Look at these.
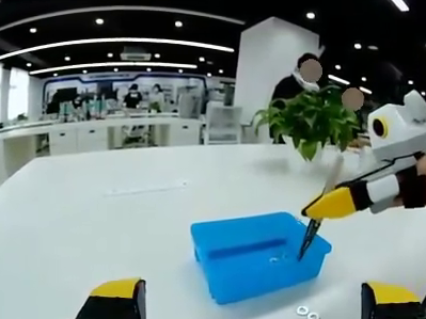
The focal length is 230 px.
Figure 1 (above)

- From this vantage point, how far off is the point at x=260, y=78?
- Roughly 3.039 metres.
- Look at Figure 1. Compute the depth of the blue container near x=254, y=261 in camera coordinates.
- That's 0.306 metres.
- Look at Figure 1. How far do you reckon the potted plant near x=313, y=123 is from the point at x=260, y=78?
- It comes to 2.621 metres.
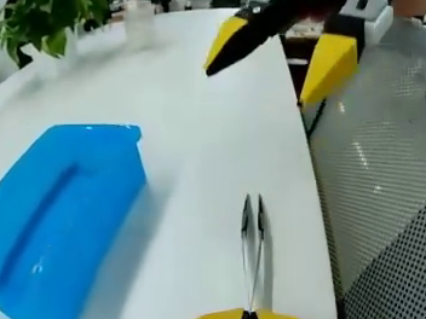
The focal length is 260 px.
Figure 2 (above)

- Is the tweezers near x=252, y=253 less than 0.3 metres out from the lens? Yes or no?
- yes
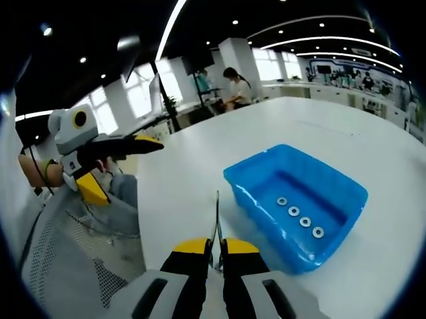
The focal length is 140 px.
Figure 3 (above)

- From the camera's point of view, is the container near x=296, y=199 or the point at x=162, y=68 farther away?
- The point at x=162, y=68, I'd say.
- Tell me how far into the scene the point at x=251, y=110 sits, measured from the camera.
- 0.708 metres, roughly.
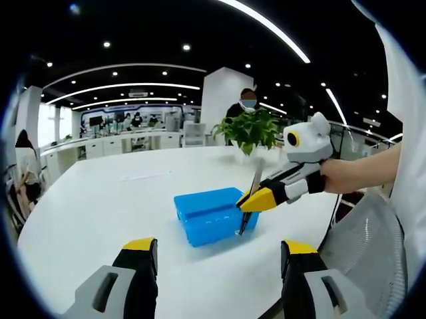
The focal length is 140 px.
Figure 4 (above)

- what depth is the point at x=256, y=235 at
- Estimated at 0.277 metres.
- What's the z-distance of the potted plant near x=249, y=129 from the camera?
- Looks like 0.678 metres.
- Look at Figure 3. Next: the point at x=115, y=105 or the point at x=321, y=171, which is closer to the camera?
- the point at x=321, y=171
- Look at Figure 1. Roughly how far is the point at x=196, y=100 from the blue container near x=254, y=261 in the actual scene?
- Around 3.261 metres.
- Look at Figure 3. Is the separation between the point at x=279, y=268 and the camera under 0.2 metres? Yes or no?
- yes
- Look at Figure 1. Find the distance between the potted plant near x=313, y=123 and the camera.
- Roughly 0.663 metres.
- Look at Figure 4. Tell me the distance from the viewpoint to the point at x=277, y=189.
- That's 0.174 metres.
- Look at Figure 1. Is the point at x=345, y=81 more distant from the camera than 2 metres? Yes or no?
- yes
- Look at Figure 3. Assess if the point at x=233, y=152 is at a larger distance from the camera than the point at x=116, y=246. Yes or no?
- yes
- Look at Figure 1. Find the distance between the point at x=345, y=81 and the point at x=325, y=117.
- Roughly 4.354 metres.
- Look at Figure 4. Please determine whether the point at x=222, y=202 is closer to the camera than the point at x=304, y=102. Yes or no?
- yes
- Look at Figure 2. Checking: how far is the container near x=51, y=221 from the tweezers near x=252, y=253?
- I get 0.181 metres.
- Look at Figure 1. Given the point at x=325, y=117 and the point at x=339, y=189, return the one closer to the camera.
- The point at x=339, y=189 is in front.
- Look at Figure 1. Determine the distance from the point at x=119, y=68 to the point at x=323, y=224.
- Approximately 5.391 metres.
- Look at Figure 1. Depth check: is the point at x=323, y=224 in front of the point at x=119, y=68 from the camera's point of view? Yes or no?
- yes
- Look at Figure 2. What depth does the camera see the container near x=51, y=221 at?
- Its depth is about 0.198 metres.
